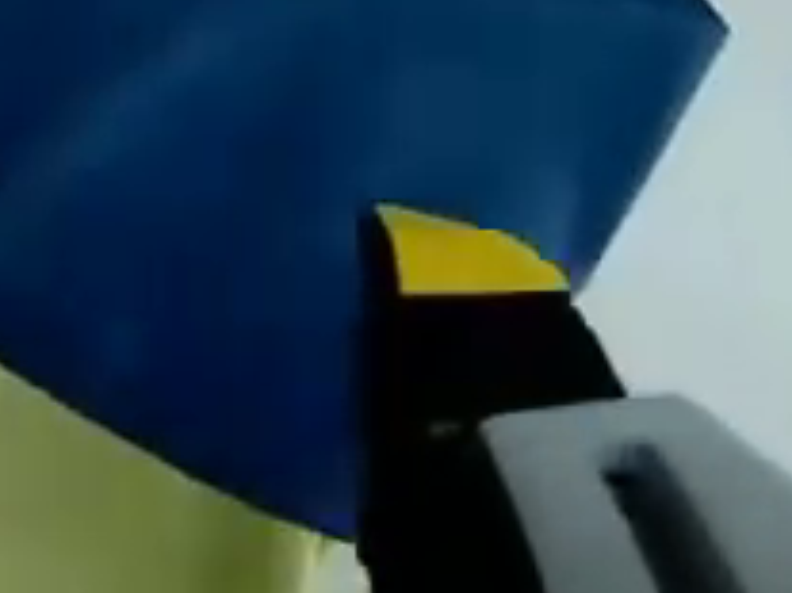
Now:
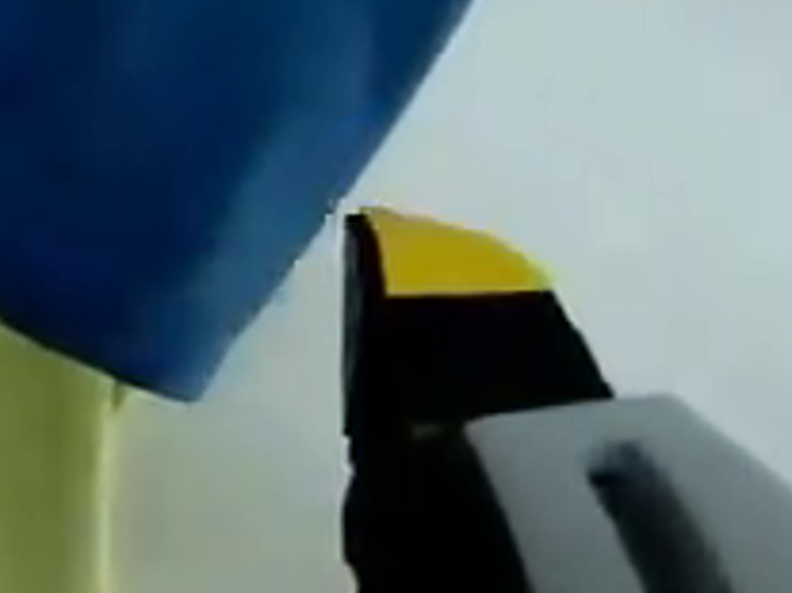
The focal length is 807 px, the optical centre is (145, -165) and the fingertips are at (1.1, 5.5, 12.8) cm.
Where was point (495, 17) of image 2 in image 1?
[671, 186]
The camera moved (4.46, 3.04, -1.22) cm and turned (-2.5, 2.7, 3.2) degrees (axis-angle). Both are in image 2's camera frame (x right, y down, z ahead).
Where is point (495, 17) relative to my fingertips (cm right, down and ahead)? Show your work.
Match in image 1: (671, 186)
Lens distortion: too large to triangulate
Depth ~ 17.9 cm
Right of the camera ~ 8.5 cm
Down from the camera ~ 4.4 cm
From the fingertips = (right, down, depth) - fingertips = (8.5, 4.4, 17.9) - (1.1, 5.5, 12.8) = (7.4, -1.1, 5.1) cm
Between the fingers? no
